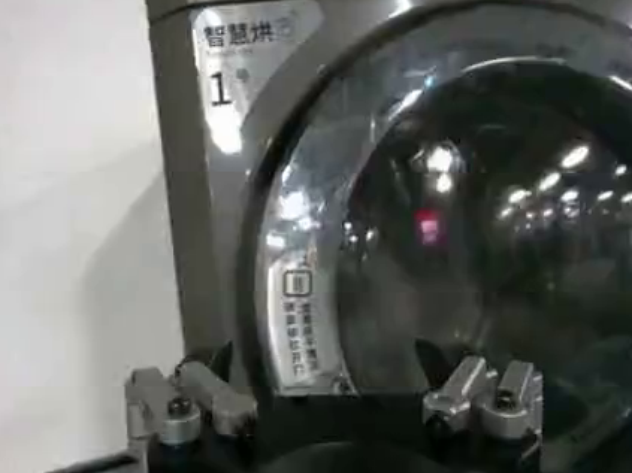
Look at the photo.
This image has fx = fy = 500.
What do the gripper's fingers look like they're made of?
Silvery metal
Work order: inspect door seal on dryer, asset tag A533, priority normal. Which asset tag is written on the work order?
The asset tag on the work order is A533.
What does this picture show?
It shows a close view of the front of a grey appliance with a round, shiny door, seen from just behind a pair of metal grippers.
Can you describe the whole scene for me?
A grey machine with a large round, dark glass door fills most of the view, with a plain pale surface to its left. Stickers with Chinese writing are on the machine's upper corner and on the door's rim, and bright lights reflect in the glass. Metal gripper fingers reach in along the bottom edge.
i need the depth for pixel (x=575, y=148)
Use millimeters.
571 mm
